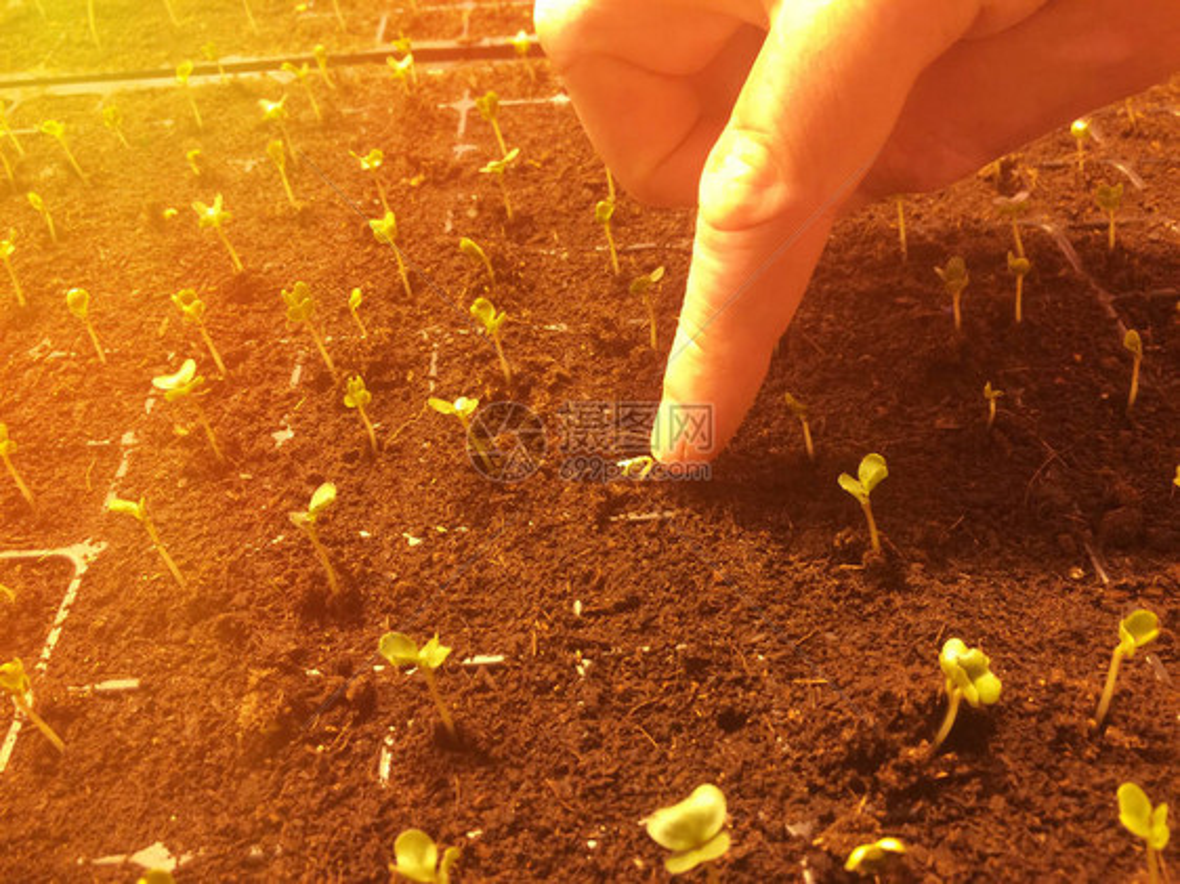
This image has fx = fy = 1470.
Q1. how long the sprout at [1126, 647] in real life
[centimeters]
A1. About 2 cm

